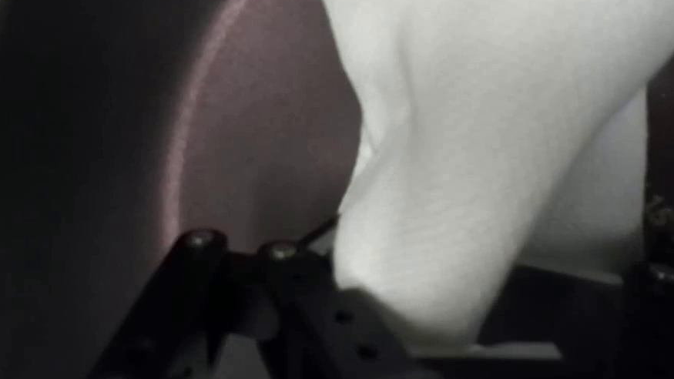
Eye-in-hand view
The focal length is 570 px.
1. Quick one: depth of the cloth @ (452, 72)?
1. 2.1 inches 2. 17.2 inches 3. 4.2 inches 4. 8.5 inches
3
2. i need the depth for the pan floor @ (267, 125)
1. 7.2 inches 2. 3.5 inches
1
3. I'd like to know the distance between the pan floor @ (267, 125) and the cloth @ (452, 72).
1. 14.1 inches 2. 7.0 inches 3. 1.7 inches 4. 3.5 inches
4
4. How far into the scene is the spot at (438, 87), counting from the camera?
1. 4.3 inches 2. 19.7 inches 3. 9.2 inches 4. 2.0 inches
1
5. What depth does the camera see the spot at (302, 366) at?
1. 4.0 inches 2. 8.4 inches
1
